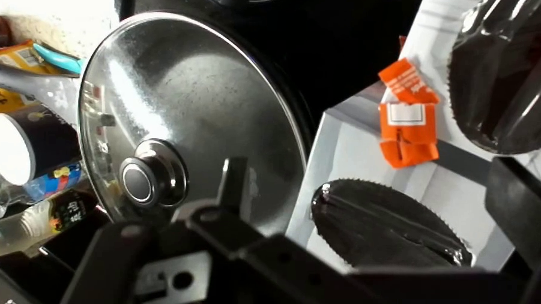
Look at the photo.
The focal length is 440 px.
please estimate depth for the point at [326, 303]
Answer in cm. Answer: 7.9
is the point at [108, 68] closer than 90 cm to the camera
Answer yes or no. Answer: Yes
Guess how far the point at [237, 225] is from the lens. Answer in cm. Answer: 11.5
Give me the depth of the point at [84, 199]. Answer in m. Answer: 0.648
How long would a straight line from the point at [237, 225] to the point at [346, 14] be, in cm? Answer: 28.8
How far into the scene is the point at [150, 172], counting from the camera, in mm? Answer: 354
